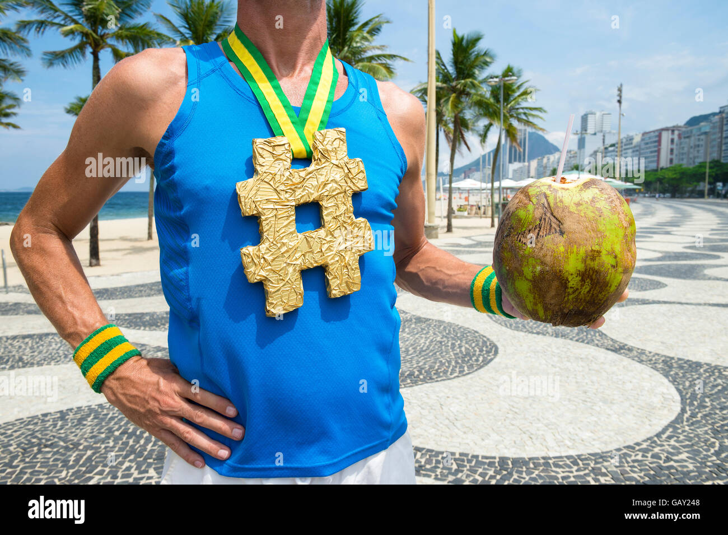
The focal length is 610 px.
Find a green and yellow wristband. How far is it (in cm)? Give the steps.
Location: (102, 354)
Endpoints: (84, 376), (121, 331)
Size in pixels = sqrt((121 - 84)**2 + (376 - 331)**2) = 58 px
Real size ~ 6.8 cm
Depth = focal length * real size / size in pixels = 610 * 6.8 / 58 = 71.5 cm
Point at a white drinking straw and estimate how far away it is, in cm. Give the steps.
Location: (564, 148)
Endpoints: (557, 182), (572, 114)
Size in pixels = sqrt((572 - 557)**2 + (182 - 114)**2) = 70 px
Real size ~ 8.1 cm
Depth = focal length * real size / size in pixels = 610 * 8.1 / 70 = 70.6 cm
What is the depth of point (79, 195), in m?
0.724
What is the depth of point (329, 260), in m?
0.677
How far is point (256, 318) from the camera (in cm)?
66.6
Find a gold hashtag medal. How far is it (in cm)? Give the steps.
Location: (281, 218)
Endpoints: (297, 307), (315, 133)
Size in pixels = sqrt((315 - 297)**2 + (307 - 133)**2) = 175 px
Real size ~ 19.4 cm
Depth = focal length * real size / size in pixels = 610 * 19.4 / 175 = 67.6 cm
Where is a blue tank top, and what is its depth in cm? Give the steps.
Location: (221, 313)
Endpoints: (215, 43), (323, 474)
Size in pixels = sqrt((323 - 215)**2 + (474 - 43)**2) = 444 px
Real size ~ 49.4 cm
Depth = focal length * real size / size in pixels = 610 * 49.4 / 444 = 67.9 cm
